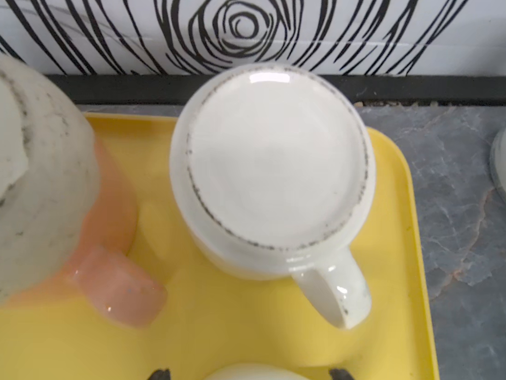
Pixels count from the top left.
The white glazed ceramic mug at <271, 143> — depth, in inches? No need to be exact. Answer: 5 in
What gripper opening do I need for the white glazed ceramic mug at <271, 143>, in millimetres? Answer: 76 mm
